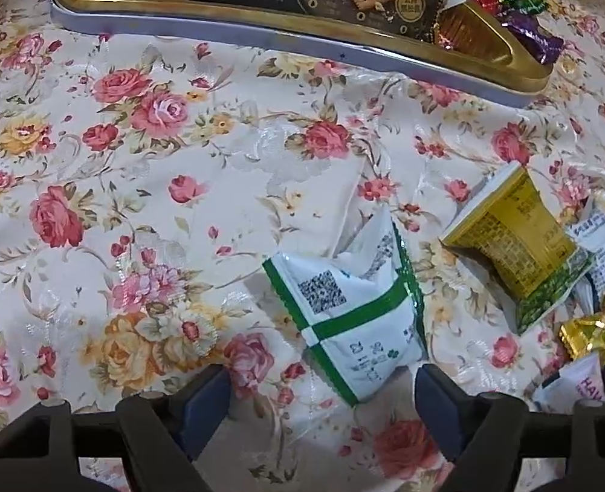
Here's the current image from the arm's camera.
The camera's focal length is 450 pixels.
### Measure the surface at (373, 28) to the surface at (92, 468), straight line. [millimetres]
It comes to 232 mm.

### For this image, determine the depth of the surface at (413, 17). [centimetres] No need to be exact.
Its depth is about 21 cm.

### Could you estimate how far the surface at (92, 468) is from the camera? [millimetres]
The camera is 136 mm from the surface at (92, 468).

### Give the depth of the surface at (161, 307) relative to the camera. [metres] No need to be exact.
Its depth is about 0.17 m.

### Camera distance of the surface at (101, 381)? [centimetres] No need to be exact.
It's roughly 15 cm from the lens.

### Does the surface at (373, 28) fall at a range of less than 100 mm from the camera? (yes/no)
no

